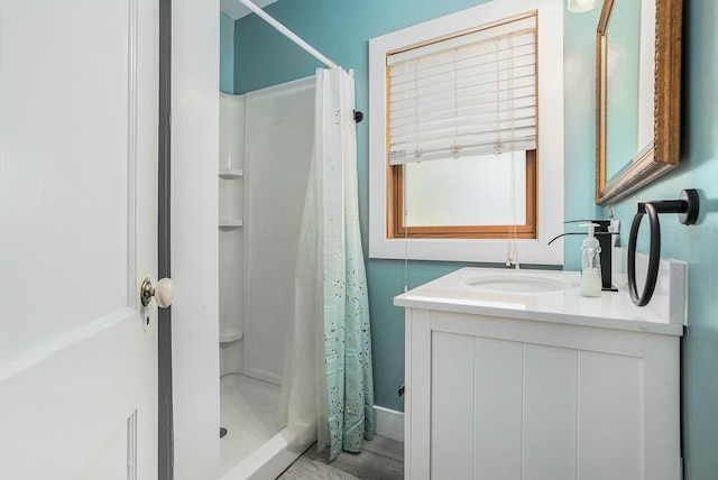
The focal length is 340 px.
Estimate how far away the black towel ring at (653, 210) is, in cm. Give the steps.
Edges: (696, 189), (631, 300)
True span ≈ 20.3 cm
Span in pixels = √((696 - 631)² + (300 - 189)²) = 129 px
Distance from the camera = focal length × true span / span in pixels = 340 × 20.3 / 129 = 53.5 cm
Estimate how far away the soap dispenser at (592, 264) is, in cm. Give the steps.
Edges: (591, 222), (590, 297)
True span ≈ 19.8 cm
Span in pixels = √((591 - 590)² + (297 - 222)²) = 75 px
Distance from the camera = focal length × true span / span in pixels = 340 × 19.8 / 75 = 89.8 cm
